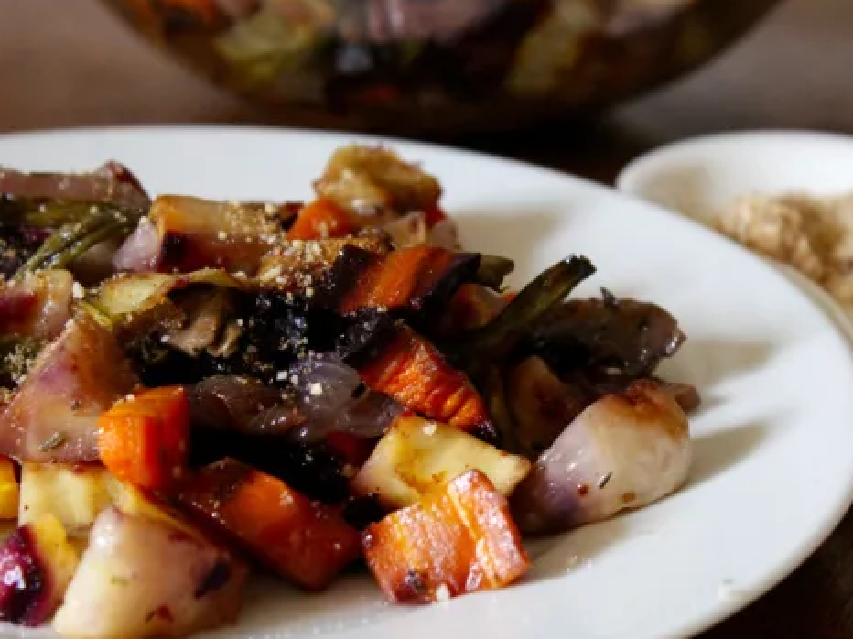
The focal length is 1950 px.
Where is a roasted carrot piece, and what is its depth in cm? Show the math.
Location: (271, 522)
Edge pixels: (189, 478), (346, 563)
Span in pixels = √((346 - 189)² + (563 - 478)²) = 179 px
Actual span ≈ 3.0 cm
Distance = focal length × actual span / span in pixels = 1950 × 3.0 / 179 = 32.7 cm
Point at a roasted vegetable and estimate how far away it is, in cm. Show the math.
Location: (147, 584)
Edge pixels: (64, 595), (246, 574)
Span in pixels = √((246 - 64)² + (595 - 574)²) = 183 px
Actual span ≈ 2.9 cm
Distance = focal length × actual span / span in pixels = 1950 × 2.9 / 183 = 30.9 cm
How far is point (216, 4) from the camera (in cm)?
48.8
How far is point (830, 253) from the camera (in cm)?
45.9
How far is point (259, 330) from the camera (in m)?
0.353
